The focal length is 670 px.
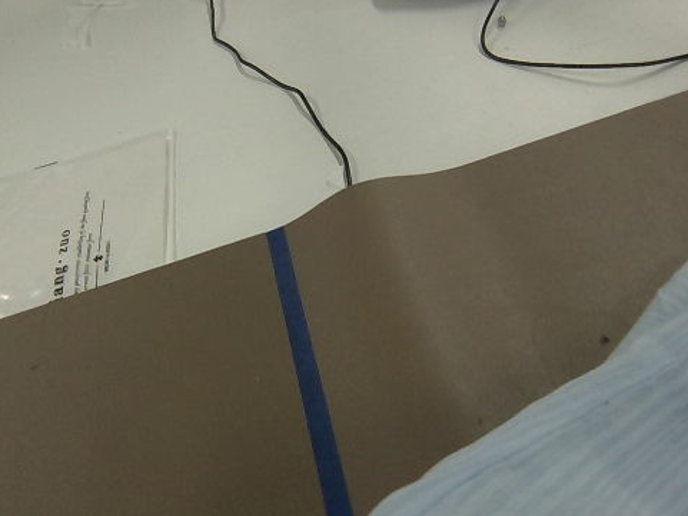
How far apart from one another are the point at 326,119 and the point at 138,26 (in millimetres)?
307

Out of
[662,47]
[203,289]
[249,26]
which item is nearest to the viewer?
[203,289]

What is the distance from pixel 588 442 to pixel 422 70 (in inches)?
16.36

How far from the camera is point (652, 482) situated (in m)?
0.22

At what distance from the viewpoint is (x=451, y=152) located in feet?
1.68

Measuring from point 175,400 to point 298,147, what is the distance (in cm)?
30.0

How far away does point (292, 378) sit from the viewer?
0.963 ft

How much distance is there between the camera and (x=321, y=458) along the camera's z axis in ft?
0.88

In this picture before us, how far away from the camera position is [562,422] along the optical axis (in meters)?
0.23

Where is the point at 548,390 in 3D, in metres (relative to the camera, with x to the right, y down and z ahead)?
(0.080, 0.052, 0.266)

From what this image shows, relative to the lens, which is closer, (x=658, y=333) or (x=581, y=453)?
(x=581, y=453)

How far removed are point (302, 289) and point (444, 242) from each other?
7.2 centimetres

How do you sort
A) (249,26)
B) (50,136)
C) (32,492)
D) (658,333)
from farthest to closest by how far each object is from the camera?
(249,26) > (50,136) > (32,492) > (658,333)

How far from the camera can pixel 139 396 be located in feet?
1.00

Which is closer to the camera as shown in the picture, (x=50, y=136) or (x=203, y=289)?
(x=203, y=289)

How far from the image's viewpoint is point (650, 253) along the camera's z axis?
29.6cm

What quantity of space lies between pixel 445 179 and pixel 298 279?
9.3 cm

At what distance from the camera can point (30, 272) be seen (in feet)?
1.71

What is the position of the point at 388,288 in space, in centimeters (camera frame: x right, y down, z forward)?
(2.1, 1.4, 31.2)

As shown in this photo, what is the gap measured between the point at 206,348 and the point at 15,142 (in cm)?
44.8

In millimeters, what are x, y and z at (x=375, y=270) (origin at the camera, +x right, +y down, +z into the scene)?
(15, 6, 320)

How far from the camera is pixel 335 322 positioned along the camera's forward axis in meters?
0.31

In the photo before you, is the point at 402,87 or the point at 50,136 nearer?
the point at 402,87
